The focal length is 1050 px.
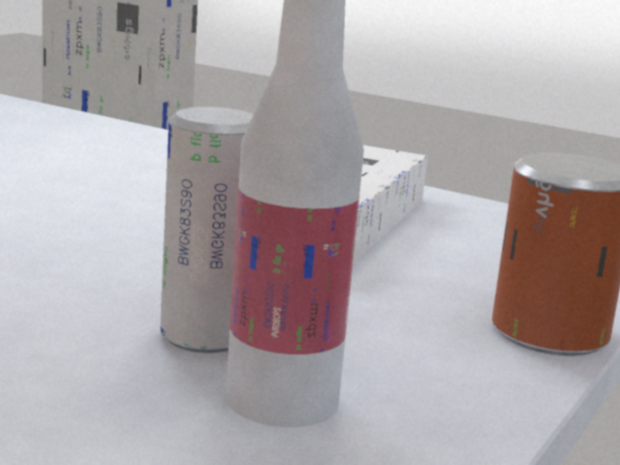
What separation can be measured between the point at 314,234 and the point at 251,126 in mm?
60

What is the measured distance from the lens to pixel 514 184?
63.8cm

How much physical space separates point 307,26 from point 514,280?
0.780 ft

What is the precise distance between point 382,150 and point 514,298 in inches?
12.53

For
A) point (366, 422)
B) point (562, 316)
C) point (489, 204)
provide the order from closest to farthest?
1. point (366, 422)
2. point (562, 316)
3. point (489, 204)

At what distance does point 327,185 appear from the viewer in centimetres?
49.2

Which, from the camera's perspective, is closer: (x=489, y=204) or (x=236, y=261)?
(x=236, y=261)

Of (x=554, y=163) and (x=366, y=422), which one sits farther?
(x=554, y=163)

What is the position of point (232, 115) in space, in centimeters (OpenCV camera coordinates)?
(-4.3, -6.5, 58.5)

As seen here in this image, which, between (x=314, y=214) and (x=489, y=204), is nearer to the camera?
(x=314, y=214)

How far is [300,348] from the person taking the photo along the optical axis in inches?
20.28

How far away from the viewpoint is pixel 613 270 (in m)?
0.630

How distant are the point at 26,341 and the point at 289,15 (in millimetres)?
249

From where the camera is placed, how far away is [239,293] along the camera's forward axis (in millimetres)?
521

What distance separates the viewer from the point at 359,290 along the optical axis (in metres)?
0.719

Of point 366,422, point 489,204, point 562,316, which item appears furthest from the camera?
point 489,204

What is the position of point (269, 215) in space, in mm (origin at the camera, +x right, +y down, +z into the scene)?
(-19, -8, 497)

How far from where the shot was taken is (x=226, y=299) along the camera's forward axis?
59.2 cm

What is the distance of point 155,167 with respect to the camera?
98.1cm

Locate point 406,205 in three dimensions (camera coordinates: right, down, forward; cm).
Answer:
(8.1, -2.2, 88.9)

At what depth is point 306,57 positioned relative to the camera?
485 mm

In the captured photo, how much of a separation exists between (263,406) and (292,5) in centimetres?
19.7

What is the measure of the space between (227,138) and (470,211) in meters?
0.408
